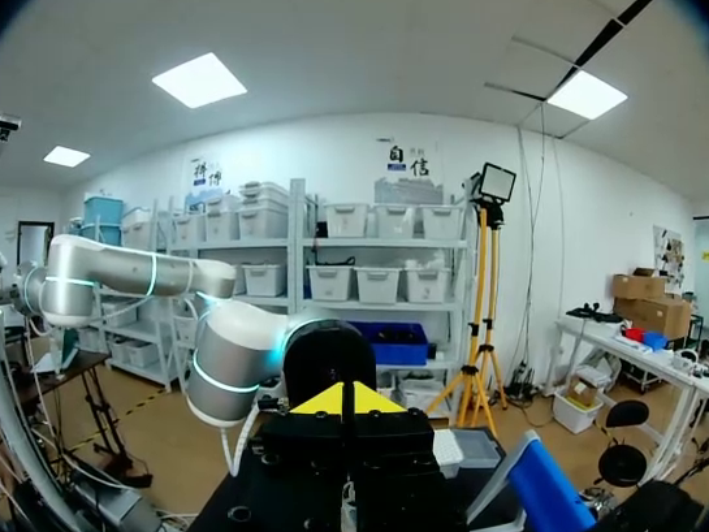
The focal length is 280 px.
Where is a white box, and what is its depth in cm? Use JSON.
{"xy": [377, 284], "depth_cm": 172.9}
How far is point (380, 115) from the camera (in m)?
2.178
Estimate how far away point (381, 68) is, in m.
1.505
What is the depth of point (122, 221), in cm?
208.8
